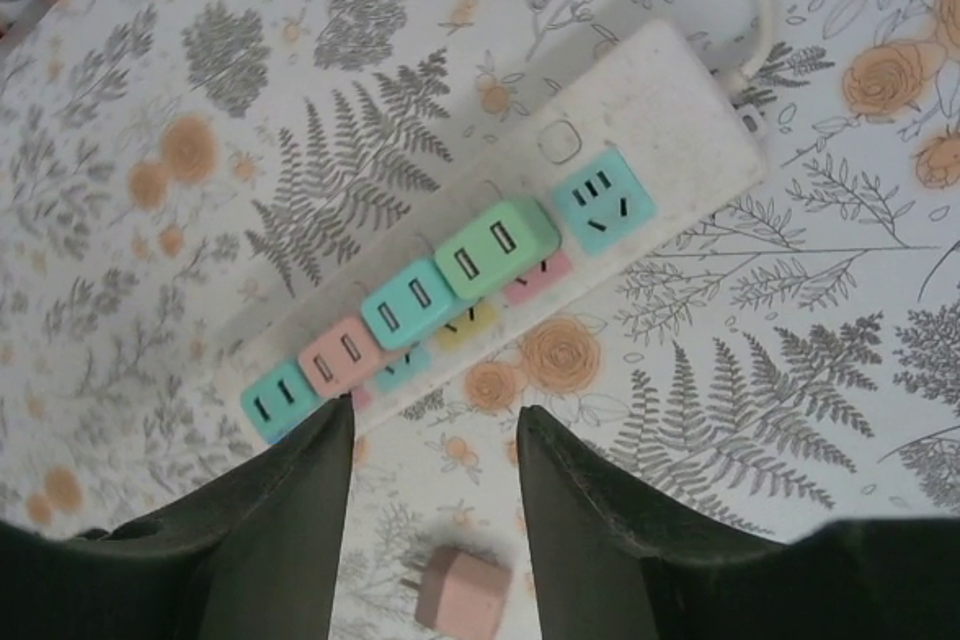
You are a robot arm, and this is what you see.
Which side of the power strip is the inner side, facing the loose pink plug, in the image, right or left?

left

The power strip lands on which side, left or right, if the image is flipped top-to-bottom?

right

